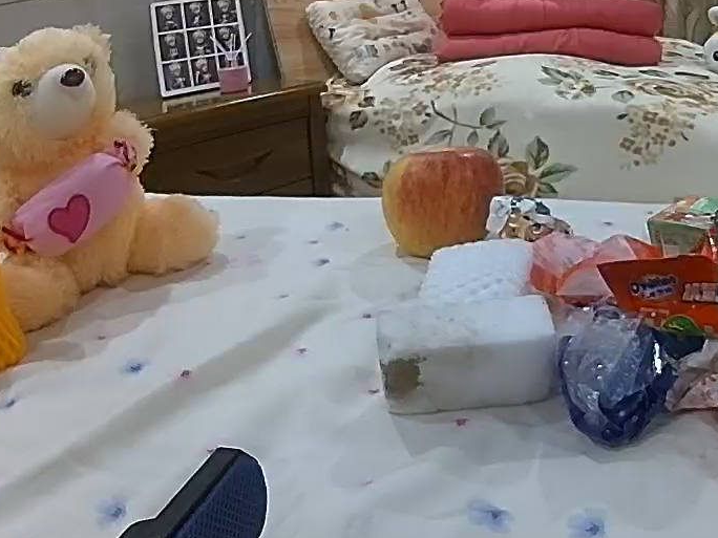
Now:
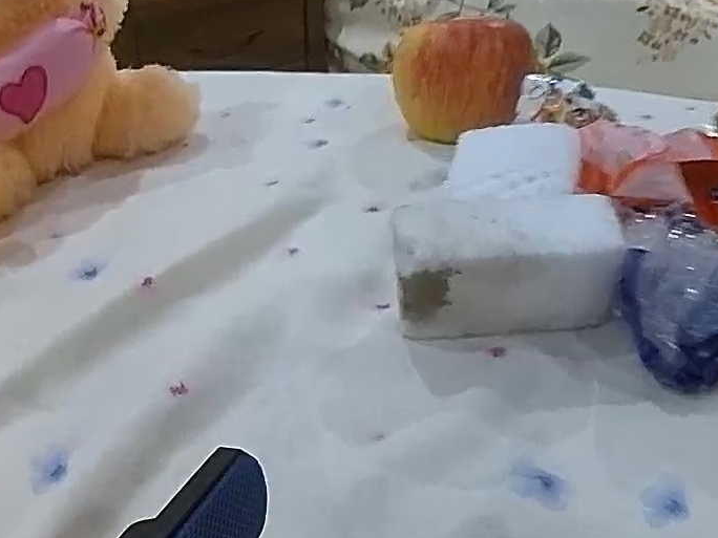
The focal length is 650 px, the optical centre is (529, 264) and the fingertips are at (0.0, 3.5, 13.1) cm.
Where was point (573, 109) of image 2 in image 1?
[531, 225]
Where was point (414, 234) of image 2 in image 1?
[392, 332]
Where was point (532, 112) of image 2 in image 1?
[499, 229]
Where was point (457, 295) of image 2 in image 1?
[427, 378]
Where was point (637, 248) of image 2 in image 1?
[567, 335]
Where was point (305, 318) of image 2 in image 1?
[313, 401]
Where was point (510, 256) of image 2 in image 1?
[466, 346]
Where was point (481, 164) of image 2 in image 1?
[449, 275]
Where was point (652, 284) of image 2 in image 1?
[576, 362]
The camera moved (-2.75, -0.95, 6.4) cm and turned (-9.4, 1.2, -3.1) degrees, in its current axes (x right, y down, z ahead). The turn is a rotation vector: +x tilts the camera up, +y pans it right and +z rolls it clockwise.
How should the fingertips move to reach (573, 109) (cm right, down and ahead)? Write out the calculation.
In image 1: (531, 225)
Lens distortion: small
With the camera's turn undone = (531, 225) rotated by (9.4, -1.2, 3.1) degrees = (522, 116)
Parallax in x = 522 - 573 = -51 px
Pixels from centre = 522 - 529 = -7 px
Depth = (focal length × move right - pixels from centre × move ahead) / parallax = (650 × (-2.75) - (-7) × 6.4) / (-51) = (-1787.5 - (-44.8)) / (-51) = -1742.7 / (-51) = 34.2 cm
Right of the camera ≈ 2.4 cm
Down from the camera ≈ -8.4 cm
Offset = (right, down, depth) - fingertips = (2.4, -8.4, 34.2) - (0.0, 3.5, 13.1) = (2.4, -11.9, 21.1) cm
Between the fingers? no
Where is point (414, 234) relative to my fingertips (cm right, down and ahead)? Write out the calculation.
In image 1: (392, 332)
Lens distortion: small
With the camera's turn undone = (392, 332) rotated by (9.4, -1.2, 3.1) degrees = (377, 217)
Parallax in x = 377 - 414 = -37 px
Pixels from centre = 377 - 529 = -152 px
Depth = (focal length × move right - pixels from centre × move ahead) / parallax = (650 × (-2.75) - (-152) × 6.4) / (-37) = (-1787.5 - (-972.8)) / (-37) = -814.7 / (-37) = 22.0 cm
Right of the camera = (x - centre x) × depth / focal length = (414 - 529) × 22.0 / 650 = -3.9 cm
Down from the camera = (y - centre y) × depth / focal length = (234 - 264) × 22.0 / 650 = -1.0 cm
Offset = (right, down, depth) - fingertips = (-3.9, -1.0, 22.0) - (0.0, 3.5, 13.1) = (-3.9, -4.5, 8.9) cm
Between the fingers? no
